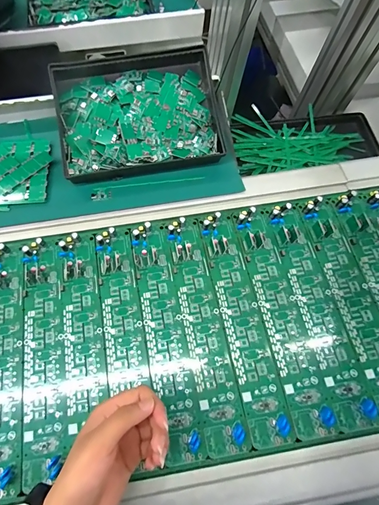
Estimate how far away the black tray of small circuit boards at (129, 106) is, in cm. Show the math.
Opposite edges: (59, 137), (224, 111)
Physical size: about 24.2 cm
Size in the image = sqrt((224 - 59)^2 + (137 - 111)^2) = 167 px
Focal length: about 320 px
Depth = focal length * physical size / size in the image = 320 * 24.2 / 167 = 46.4 cm
